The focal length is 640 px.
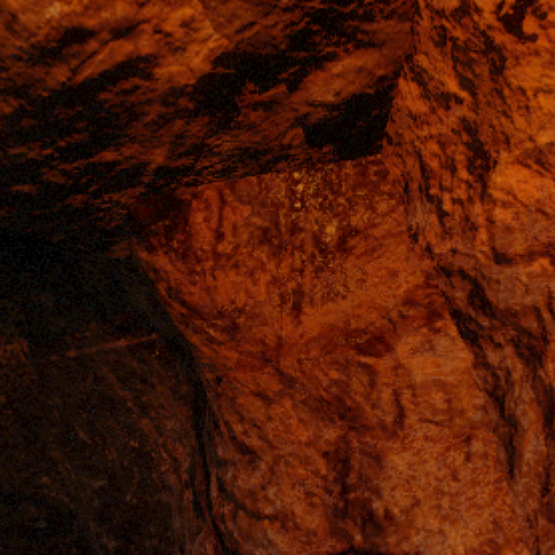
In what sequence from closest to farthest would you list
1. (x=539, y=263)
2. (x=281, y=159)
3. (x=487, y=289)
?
(x=539, y=263) → (x=487, y=289) → (x=281, y=159)

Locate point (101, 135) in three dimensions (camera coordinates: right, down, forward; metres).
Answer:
(-0.38, -0.31, 1.68)

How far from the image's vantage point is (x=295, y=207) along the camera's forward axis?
6.06ft

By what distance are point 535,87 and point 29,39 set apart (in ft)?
3.32

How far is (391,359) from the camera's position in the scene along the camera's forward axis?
175 cm

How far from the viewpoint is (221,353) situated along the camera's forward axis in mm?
1886

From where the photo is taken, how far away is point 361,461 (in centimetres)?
172

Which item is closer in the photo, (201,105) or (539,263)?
(539,263)

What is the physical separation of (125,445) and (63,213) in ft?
3.58

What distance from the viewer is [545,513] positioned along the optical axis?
4.30ft

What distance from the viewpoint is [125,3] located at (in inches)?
56.8

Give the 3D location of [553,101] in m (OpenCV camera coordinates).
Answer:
(0.58, -0.37, 1.33)

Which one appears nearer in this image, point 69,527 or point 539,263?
point 539,263

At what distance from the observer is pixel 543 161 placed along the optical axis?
138cm

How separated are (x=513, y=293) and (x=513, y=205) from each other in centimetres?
21

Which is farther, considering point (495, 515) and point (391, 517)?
point (391, 517)

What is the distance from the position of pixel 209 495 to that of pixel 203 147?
1108 millimetres

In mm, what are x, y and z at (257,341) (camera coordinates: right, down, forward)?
(-47, 187, 1849)

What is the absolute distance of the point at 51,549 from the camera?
283cm

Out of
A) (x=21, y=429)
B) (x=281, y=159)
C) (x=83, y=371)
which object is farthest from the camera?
(x=21, y=429)

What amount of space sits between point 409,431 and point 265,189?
77cm

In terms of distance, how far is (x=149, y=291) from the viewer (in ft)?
7.62

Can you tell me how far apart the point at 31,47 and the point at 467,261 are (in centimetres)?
103
